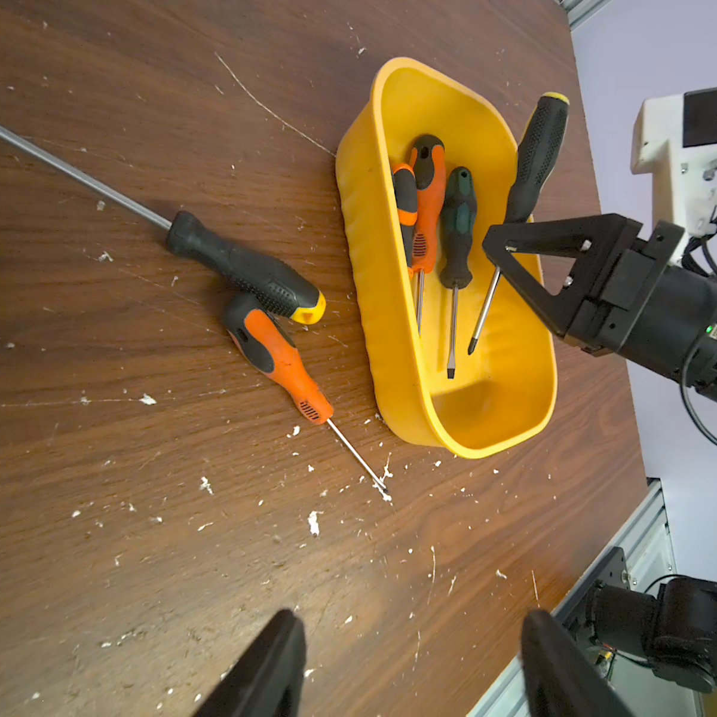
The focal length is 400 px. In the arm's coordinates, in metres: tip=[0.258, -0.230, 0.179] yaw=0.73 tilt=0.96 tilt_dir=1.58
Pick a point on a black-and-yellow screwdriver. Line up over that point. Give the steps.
Black-and-yellow screwdriver: pixel (262, 275)
Where the gripper would land: (198, 538)
Gap right in the picture ≈ 0.012 m
Gap up in the picture ≈ 0.132 m
Picture right, in the arm's axes = (cos(yaw), sin(yaw)) = (cos(0.73), sin(0.73)) = (0.745, 0.667)
Picture up, in the arm's axes = (-sin(yaw), cos(yaw)) = (-0.667, 0.745)
Move = gap right × picture right + gap up × picture up = 0.012 × (0.745, 0.667) + 0.132 × (-0.667, 0.745) = (-0.079, 0.106) m
Goal = tip + move = (0.258, -0.230) + (-0.079, 0.106) = (0.179, -0.124) m
Distance to move = √((-0.079)² + 0.106²) = 0.132 m
Lined up before moving (within 0.02 m)? 0.132 ≥ 0.02, so no
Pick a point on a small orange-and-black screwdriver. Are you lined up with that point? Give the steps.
Small orange-and-black screwdriver: pixel (258, 334)
Where the gripper would land: (198, 538)
Gap right in the picture ≈ 0.013 m
Gap up in the picture ≈ 0.100 m
Picture right, in the arm's axes = (cos(yaw), sin(yaw)) = (cos(0.73), sin(0.73)) = (0.745, 0.667)
Picture up, in the arm's axes = (-sin(yaw), cos(yaw)) = (-0.667, 0.745)
Move = gap right × picture right + gap up × picture up = 0.013 × (0.745, 0.667) + 0.100 × (-0.667, 0.745) = (-0.057, 0.083) m
Goal = tip + move = (0.258, -0.230) + (-0.057, 0.083) = (0.201, -0.147) m
Distance to move = √((-0.057)² + 0.083²) = 0.101 m
Lined up (within 0.02 m)? 0.101 ≥ 0.02, so no
